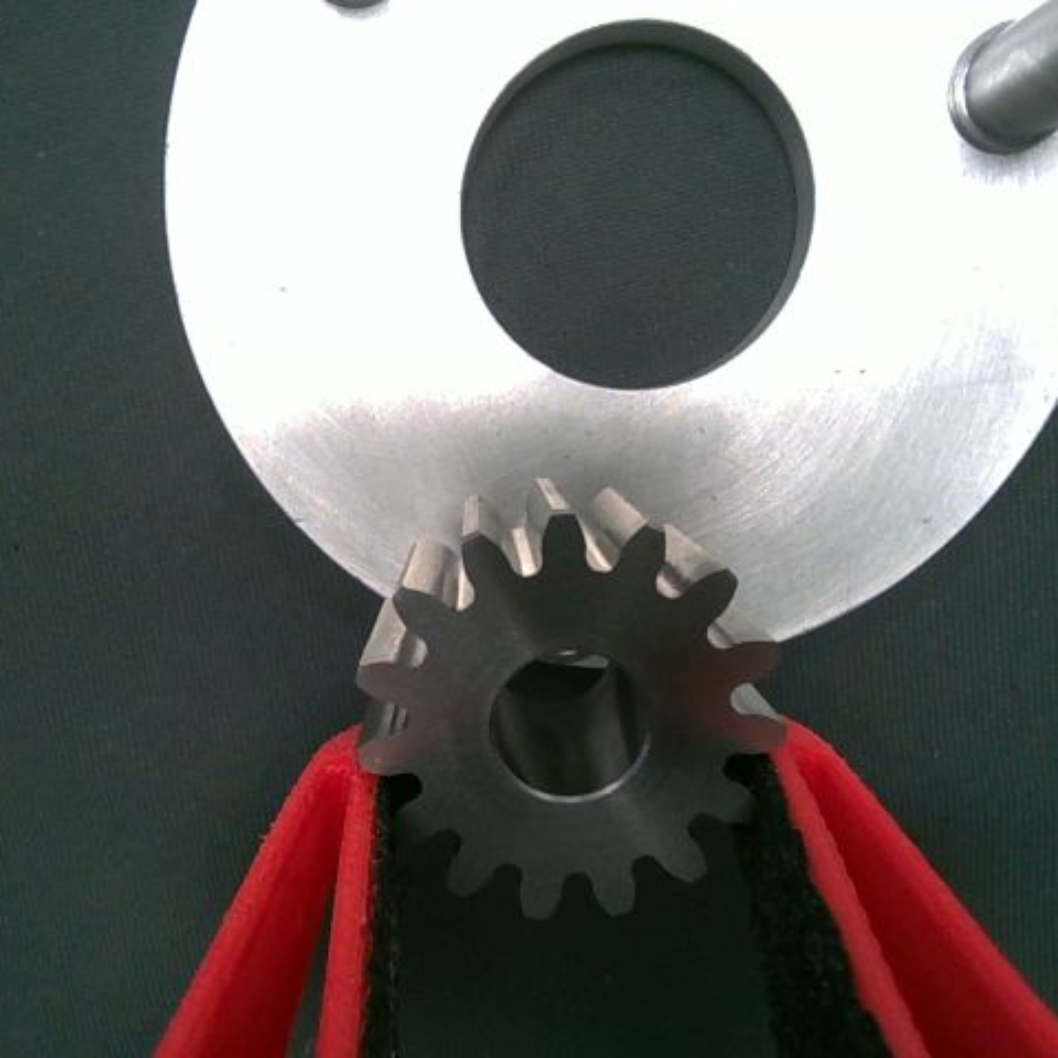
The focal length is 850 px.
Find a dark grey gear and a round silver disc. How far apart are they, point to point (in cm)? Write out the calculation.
Dark grey gear: at (589, 781), depth ≈ 8.4 cm
Round silver disc: at (827, 457), depth ≈ 12.6 cm
Gap in the image plane ≈ 5.5 cm
Depth gap = 12.6 − 8.4 = 4.2 cm
Straight-line distance = √(gap in the image plane² + depth gap²) = √(5.5² + 4.2²) = 6.9 cm
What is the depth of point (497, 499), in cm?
12.8
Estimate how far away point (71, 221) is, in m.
0.13
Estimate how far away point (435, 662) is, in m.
0.08
